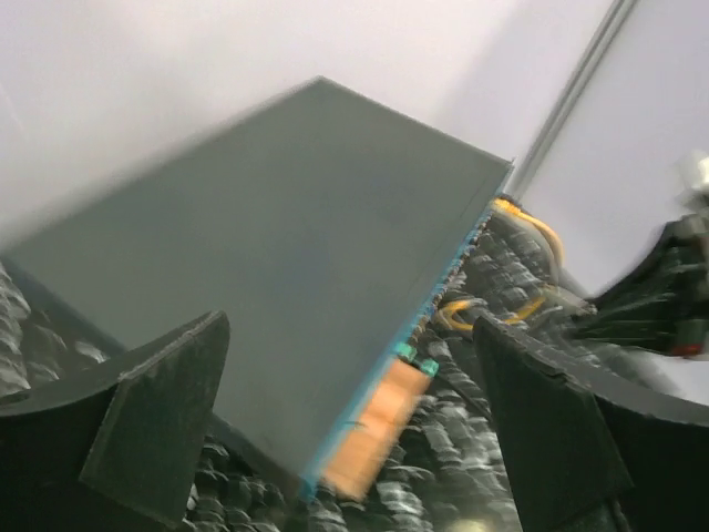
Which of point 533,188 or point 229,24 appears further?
point 533,188

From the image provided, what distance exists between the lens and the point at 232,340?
30.2cm

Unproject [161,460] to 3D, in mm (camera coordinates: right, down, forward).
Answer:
(-44, 43, 97)

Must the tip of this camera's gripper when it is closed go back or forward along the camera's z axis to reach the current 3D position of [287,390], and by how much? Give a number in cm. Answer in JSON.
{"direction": "forward", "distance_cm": 13.5}

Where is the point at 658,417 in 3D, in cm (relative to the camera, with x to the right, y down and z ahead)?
(4.6, 2.3, 6.5)

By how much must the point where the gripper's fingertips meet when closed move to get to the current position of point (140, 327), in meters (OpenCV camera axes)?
(-0.147, 0.020, 0.147)

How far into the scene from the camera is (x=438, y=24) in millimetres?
670

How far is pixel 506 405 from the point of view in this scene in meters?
0.12

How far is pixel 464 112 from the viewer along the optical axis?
83.5cm

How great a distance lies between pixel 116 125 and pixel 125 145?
32 millimetres

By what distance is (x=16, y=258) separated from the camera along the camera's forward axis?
31.4cm

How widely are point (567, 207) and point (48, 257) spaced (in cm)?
97.5

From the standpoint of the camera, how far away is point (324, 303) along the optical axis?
33.8 centimetres

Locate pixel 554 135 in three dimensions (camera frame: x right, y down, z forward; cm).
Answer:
(44.5, -30.1, 96.2)

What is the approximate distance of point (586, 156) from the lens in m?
0.91

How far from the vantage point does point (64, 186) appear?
0.60 m

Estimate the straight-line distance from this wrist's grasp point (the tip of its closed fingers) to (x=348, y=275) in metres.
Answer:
0.21

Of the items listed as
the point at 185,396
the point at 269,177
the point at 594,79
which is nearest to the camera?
the point at 185,396

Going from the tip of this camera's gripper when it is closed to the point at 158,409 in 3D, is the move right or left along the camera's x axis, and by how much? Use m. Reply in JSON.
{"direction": "left", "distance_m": 0.042}

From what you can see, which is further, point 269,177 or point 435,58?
point 435,58

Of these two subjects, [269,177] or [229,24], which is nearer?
[269,177]

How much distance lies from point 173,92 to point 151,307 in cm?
38.1

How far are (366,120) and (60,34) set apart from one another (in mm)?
352

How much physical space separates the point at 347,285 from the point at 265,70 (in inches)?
15.81

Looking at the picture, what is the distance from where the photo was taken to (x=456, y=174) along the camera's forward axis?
19.23 inches

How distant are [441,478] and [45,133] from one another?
677 mm

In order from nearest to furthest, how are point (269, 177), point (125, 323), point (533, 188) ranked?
point (125, 323)
point (269, 177)
point (533, 188)
